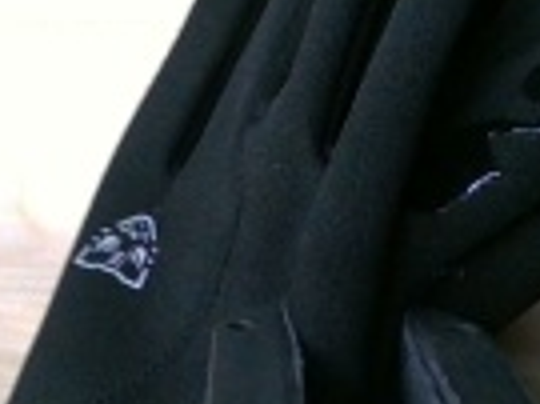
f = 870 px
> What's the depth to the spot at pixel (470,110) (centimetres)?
Looks like 10.9 centimetres.
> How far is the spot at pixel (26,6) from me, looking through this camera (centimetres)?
About 33.5 centimetres.
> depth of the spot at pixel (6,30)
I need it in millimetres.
Approximately 331 millimetres.
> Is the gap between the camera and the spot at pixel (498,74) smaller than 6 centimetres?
No.
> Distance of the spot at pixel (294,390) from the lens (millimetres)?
It's 81 millimetres away.
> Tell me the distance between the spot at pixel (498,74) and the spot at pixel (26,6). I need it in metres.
approx 0.261 metres
